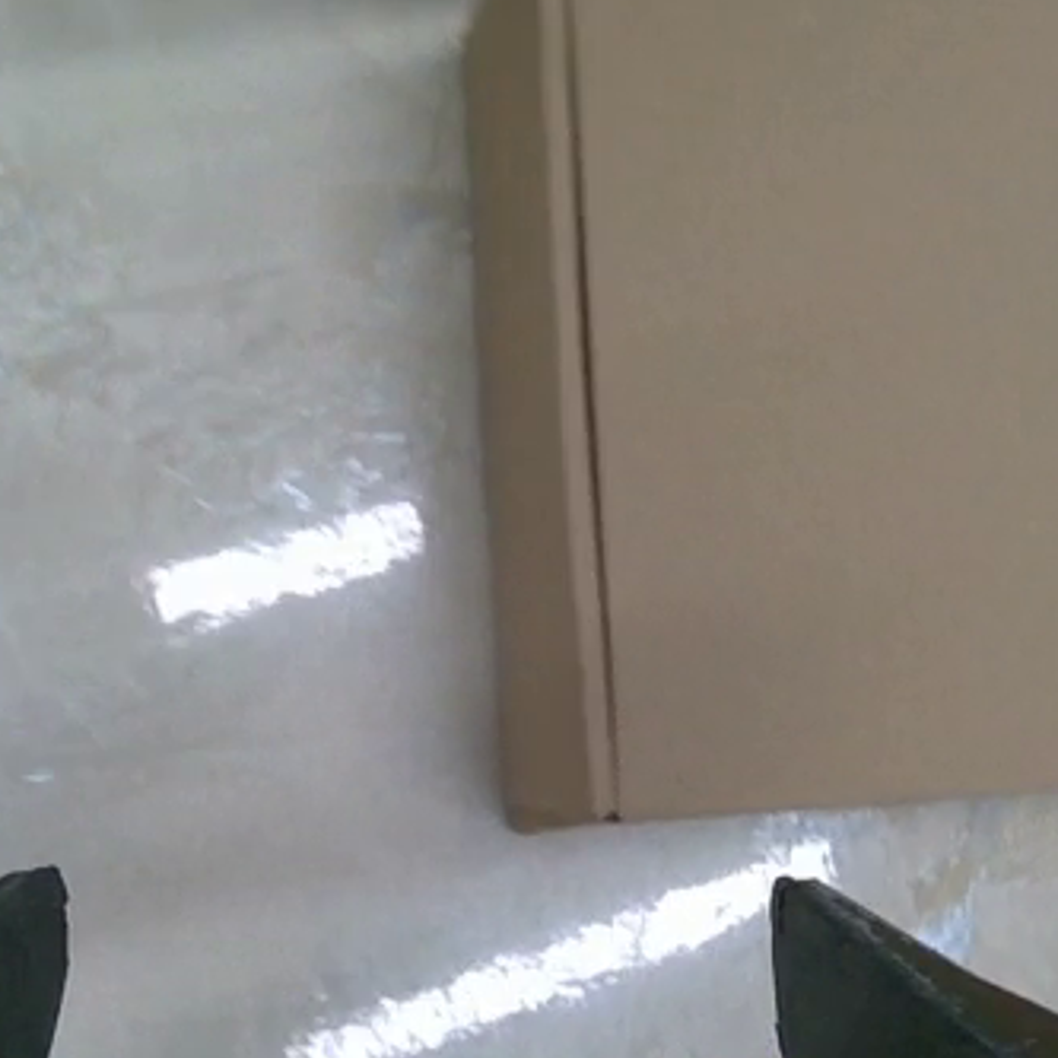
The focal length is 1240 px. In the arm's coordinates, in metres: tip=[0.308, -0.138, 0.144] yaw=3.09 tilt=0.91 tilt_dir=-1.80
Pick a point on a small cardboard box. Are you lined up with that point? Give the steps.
Small cardboard box: at (980, 312)
Spot straight below the gripper: (304, 833)
Gap right in the picture ≈ 0.130 m
Gap up in the picture ≈ 0.109 m
Picture right, in the arm's axes = (cos(yaw), sin(yaw)) = (cos(3.09), sin(3.09)) = (-0.999, 0.052)
Picture up, in the arm's axes = (-sin(yaw), cos(yaw)) = (-0.052, -0.999)
Move = gap right × picture right + gap up × picture up = 0.130 × (-0.999, 0.052) + 0.109 × (-0.052, -0.999) = (-0.136, -0.102) m
Goal = tip + move = (0.308, -0.138) + (-0.136, -0.102) = (0.172, -0.240) m
Length of the move = √((-0.136)² + (-0.102)²) = 0.170 m
Lined up (within 0.02 m)? 0.170 ≥ 0.02, so no
